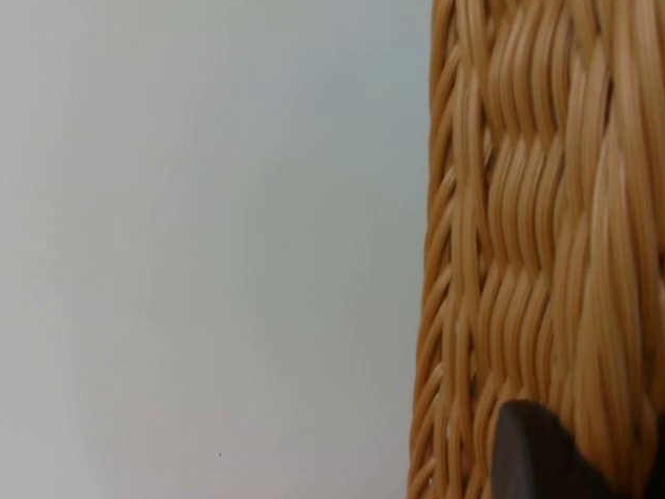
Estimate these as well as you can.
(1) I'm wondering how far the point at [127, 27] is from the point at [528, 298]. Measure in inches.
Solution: 7.8 inches
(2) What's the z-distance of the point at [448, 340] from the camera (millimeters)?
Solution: 140 millimeters
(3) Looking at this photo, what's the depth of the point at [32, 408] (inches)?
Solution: 8.5 inches
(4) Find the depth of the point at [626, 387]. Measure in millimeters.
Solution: 84 millimeters
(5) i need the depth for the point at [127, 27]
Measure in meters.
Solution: 0.250 meters
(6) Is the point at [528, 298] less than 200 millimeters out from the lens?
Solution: yes
